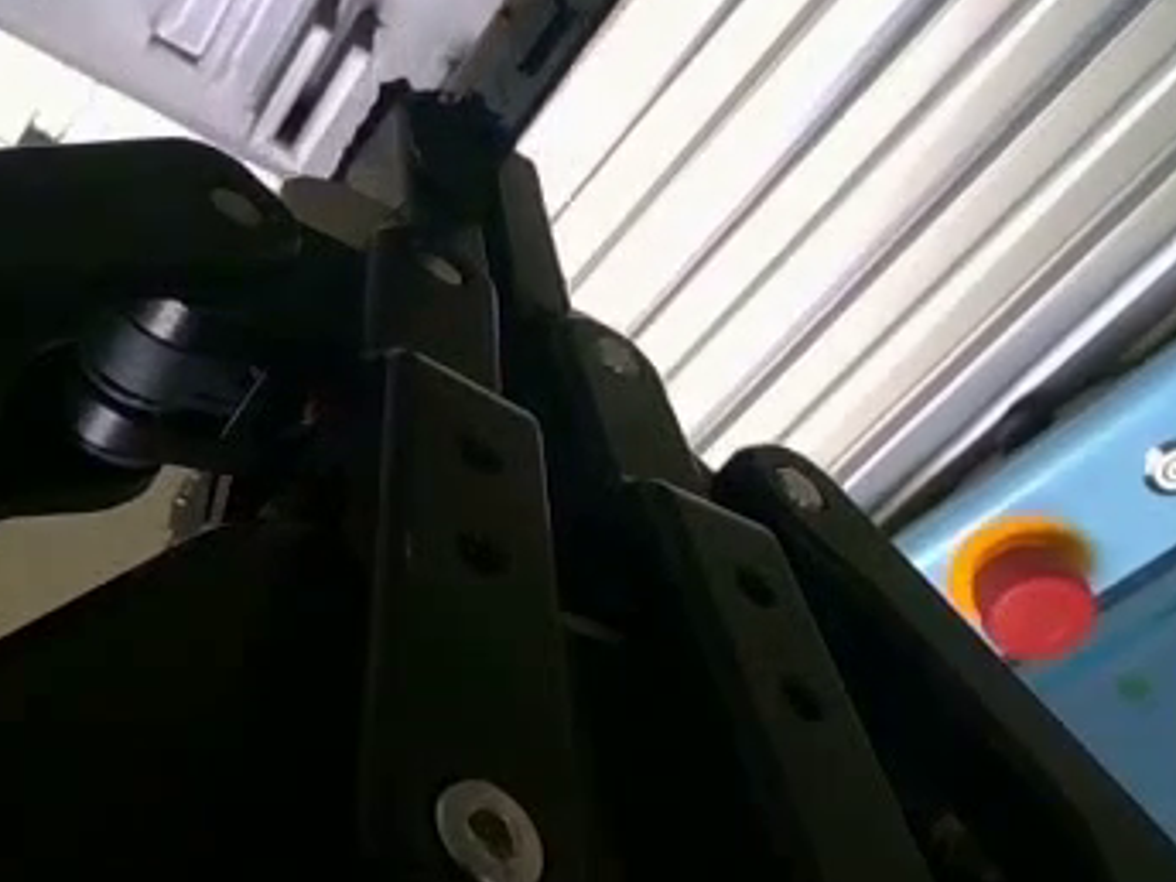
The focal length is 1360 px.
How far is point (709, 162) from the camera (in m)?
0.346
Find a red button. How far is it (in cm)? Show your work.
Pixel: (1034, 589)
Edge pixels: (1016, 545), (1053, 659)
Size in the image = sqrt((1053 - 1016)**2 + (659 - 545)**2) = 120 px
Actual size ~ 3.0 cm
Depth = focal length * actual size / size in the image = 1360 * 3.0 / 120 = 34.0 cm
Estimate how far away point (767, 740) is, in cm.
7.5
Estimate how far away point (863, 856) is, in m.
0.070
